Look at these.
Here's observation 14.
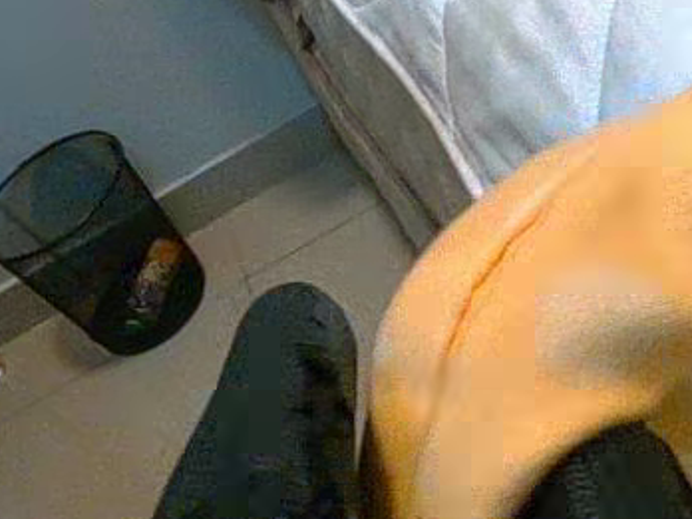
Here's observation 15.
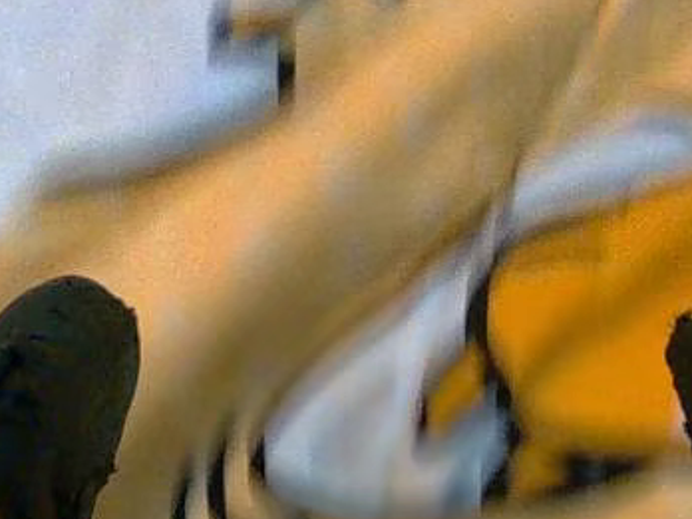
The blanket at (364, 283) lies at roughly 23 cm from the camera.
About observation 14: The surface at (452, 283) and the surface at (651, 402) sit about 2 cm from each other.
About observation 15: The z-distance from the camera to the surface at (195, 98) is 25 cm.
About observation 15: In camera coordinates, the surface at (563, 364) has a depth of 21 cm.
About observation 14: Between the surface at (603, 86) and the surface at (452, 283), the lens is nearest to the surface at (452, 283).
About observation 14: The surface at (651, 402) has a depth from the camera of 6 cm.
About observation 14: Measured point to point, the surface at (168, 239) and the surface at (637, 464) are 113 cm apart.
